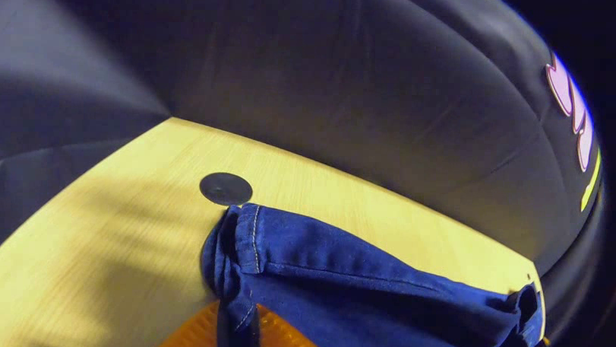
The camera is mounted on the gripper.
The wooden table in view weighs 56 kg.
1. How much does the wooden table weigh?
The wooden table weighs 56 kg.
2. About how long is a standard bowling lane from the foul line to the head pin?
It is about 60 feet, or roughly 18 metres, long.
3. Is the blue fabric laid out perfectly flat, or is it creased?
The blue fabric is creased and partly bunched up.
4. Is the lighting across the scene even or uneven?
Uneven, with shadows
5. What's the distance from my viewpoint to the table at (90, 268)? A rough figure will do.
4 inches
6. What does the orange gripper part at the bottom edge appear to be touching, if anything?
It appears to be touching the blue denim cloth.
